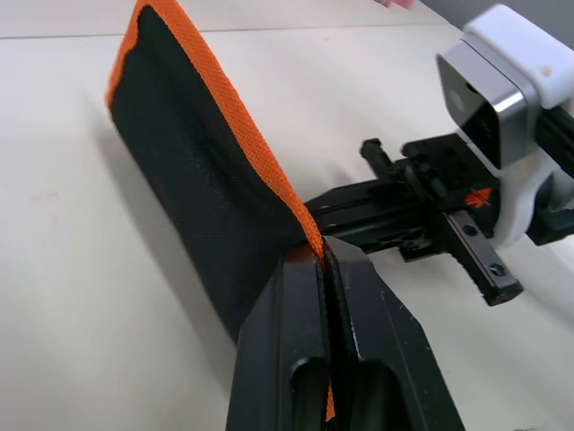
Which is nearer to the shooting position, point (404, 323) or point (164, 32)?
point (404, 323)

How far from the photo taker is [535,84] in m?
0.115

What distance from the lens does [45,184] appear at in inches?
6.38

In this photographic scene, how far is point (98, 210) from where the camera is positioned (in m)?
0.163

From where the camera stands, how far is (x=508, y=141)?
0.131m

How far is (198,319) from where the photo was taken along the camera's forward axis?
14.5cm

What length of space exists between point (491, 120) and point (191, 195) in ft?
0.392

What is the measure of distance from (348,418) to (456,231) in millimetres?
118

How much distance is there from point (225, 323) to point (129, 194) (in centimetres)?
8.1

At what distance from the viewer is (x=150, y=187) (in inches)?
6.95

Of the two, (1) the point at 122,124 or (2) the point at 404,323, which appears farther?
(1) the point at 122,124

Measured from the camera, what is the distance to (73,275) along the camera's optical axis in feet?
0.465

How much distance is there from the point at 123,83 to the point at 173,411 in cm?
14.6

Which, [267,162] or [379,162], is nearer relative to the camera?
[267,162]

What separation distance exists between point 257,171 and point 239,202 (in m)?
0.017

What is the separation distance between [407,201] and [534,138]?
5.7 centimetres

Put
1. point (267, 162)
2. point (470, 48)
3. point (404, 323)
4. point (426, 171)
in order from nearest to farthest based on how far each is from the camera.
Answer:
point (404, 323) → point (267, 162) → point (470, 48) → point (426, 171)

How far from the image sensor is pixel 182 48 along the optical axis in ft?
0.389

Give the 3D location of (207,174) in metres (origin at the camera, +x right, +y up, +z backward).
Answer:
(-0.030, 0.015, -0.133)

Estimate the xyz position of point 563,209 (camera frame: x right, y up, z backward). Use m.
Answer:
(0.139, 0.003, -0.173)

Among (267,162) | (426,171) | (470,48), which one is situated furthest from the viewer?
(426,171)

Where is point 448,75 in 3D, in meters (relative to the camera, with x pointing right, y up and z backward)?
(0.065, 0.056, -0.140)

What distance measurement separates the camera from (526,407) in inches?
7.00
